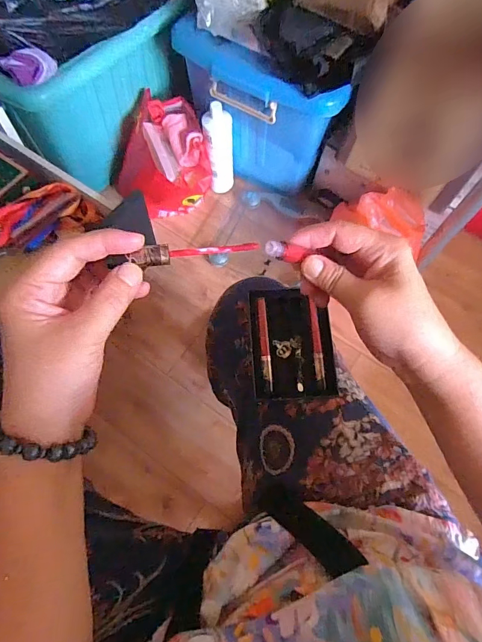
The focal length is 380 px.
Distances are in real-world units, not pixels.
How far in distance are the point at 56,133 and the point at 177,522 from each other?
2.888ft

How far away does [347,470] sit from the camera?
390mm

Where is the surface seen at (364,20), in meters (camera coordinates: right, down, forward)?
(0.223, -0.541, 0.694)

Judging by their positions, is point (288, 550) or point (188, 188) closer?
point (288, 550)

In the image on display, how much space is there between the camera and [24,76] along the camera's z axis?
28.42 inches

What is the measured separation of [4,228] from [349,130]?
0.737 m

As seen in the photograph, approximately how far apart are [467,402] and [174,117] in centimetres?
97.0

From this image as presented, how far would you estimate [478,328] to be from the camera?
3.286 ft

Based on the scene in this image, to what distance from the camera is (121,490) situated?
31.42 inches

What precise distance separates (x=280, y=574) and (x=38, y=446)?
9.20 inches

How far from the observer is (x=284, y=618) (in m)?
0.268

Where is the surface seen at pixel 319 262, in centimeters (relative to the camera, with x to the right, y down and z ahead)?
(5.7, -4.2, 27.7)

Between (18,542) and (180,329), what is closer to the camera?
(18,542)

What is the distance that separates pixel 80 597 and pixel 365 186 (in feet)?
3.059

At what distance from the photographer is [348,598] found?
249 mm

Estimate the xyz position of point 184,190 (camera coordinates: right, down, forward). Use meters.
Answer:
(-0.135, -0.311, 0.914)

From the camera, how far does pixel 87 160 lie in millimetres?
962

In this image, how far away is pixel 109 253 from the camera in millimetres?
230

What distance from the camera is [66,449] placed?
0.736ft

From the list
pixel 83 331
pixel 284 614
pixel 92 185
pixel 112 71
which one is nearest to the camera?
pixel 83 331

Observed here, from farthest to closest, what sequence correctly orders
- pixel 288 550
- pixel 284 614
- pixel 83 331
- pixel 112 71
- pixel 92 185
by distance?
pixel 92 185 → pixel 112 71 → pixel 288 550 → pixel 284 614 → pixel 83 331

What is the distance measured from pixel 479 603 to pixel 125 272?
29.7 centimetres

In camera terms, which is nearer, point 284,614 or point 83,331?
point 83,331
